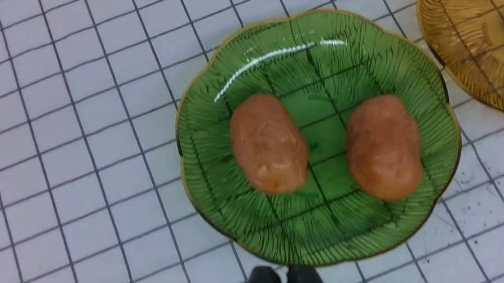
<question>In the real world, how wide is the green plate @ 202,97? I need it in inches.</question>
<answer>~9.6 inches</answer>
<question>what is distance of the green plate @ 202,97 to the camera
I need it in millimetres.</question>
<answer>~465 millimetres</answer>
